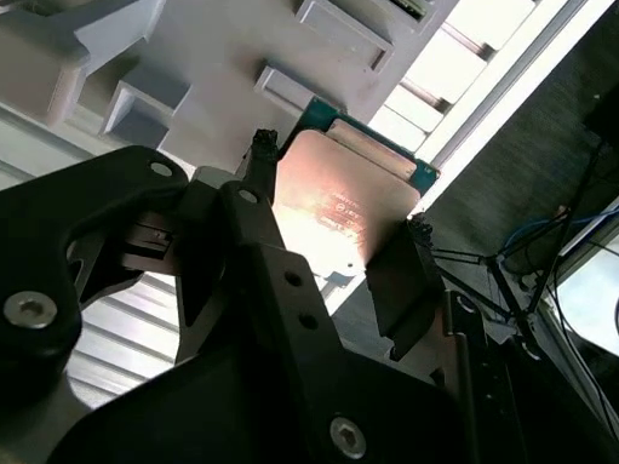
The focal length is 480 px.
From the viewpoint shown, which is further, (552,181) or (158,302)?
(552,181)

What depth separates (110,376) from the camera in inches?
18.03

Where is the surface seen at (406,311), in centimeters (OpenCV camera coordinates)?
(2.6, 2.2, 13.1)

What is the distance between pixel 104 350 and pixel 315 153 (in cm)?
38.4

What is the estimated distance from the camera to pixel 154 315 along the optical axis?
1.365ft

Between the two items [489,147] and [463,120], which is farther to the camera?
[489,147]

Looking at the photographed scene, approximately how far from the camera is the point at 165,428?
0.197ft

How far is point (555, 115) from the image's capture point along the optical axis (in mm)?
1203

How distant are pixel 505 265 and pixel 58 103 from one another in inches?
56.26

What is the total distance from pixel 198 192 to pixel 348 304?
1497mm

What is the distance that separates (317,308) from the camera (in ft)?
0.272

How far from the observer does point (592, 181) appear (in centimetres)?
128.2

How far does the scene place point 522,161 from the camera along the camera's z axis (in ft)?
4.187

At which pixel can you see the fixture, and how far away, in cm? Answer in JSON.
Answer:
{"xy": [215, 19], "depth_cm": 27.6}

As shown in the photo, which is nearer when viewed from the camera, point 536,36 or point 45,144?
point 536,36

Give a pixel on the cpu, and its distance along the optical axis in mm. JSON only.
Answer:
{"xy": [348, 196], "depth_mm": 145}

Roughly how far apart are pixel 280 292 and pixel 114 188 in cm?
4.0

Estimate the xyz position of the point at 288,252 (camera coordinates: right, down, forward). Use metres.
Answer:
(-0.004, 0.004, 0.093)

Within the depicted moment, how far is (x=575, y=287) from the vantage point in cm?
132.4
